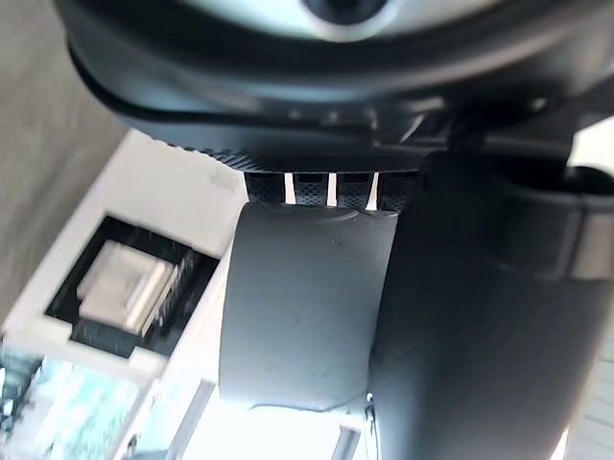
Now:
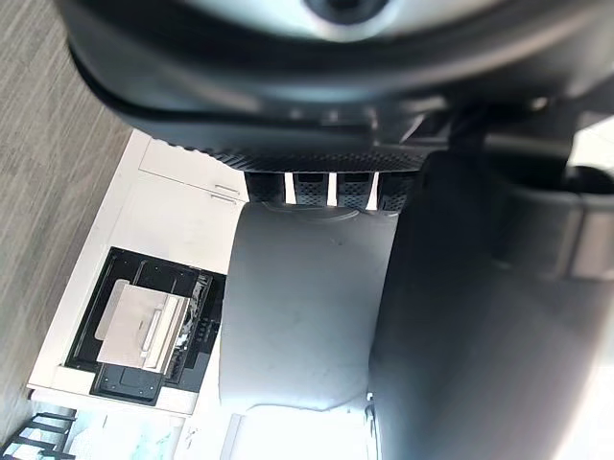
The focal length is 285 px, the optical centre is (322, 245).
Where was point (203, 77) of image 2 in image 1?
on the gripper
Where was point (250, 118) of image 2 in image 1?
on the gripper
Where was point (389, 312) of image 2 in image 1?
on the gripper
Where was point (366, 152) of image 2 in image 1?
on the gripper
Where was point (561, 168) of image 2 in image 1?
on the gripper
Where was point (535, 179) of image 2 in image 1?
on the gripper
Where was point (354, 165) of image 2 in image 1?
on the gripper
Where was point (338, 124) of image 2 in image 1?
on the gripper
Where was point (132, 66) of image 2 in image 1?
on the gripper
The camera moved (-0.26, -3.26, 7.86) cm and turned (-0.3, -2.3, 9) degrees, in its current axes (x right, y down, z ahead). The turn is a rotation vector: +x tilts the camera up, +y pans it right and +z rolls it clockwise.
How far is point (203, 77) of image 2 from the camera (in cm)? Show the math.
Same point in image 1: it moves with the camera, so can't triangulate
Estimated depth ≈ 4.3 cm
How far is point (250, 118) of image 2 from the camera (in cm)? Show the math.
Same point in image 1: it moves with the camera, so can't triangulate
Estimated depth ≈ 5.0 cm
